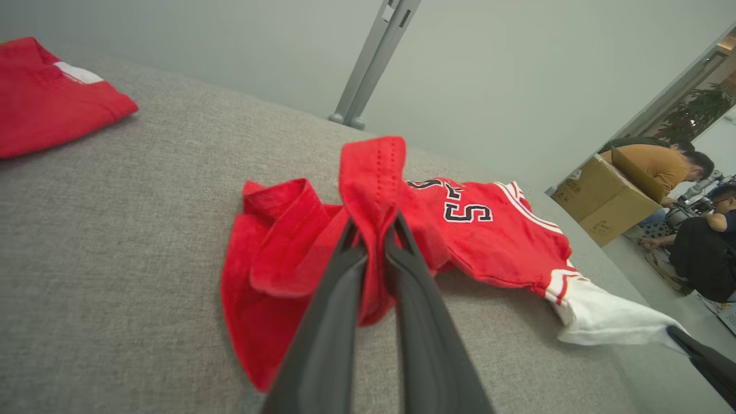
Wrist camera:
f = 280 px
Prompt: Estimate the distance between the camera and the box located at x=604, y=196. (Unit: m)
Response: 0.917 m

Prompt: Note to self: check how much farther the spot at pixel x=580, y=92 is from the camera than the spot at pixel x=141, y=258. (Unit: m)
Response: 0.586 m

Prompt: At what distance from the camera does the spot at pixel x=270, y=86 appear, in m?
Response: 0.540 m

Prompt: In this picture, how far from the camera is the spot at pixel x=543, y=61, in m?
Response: 0.641 m

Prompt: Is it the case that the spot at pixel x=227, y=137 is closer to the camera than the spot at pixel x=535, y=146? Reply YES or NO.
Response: YES

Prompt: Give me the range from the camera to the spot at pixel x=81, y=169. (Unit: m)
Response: 0.154 m

